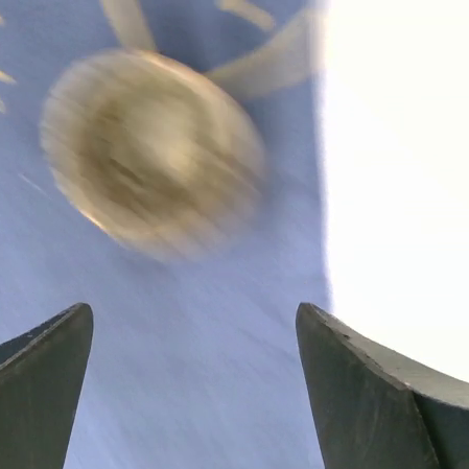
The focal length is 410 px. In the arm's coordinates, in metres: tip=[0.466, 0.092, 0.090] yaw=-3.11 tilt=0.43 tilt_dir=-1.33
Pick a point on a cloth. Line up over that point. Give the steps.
Cloth: pixel (195, 412)
Spot straight below the gripper: (207, 236)
Offset right in the image ≈ -0.006 m
Offset up in the image ≈ -0.134 m
Image right, in the arm's axes = (cos(yaw), sin(yaw)) = (cos(-3.11), sin(-3.11)) = (-1.000, -0.032)
Image up, in the arm's axes = (-sin(yaw), cos(yaw)) = (0.032, -1.000)
Move = offset right × image right + offset up × image up = -0.006 × (-1.000, -0.032) + (-0.134) × (0.032, -1.000) = (0.002, 0.134) m
New position = tip + move = (0.466, 0.092) + (0.002, 0.134) = (0.468, 0.226) m
Length of the move = √(0.002² + 0.134²) = 0.134 m
Lined up before the move (within 0.02 m)? 0.134 ≥ 0.02, so no
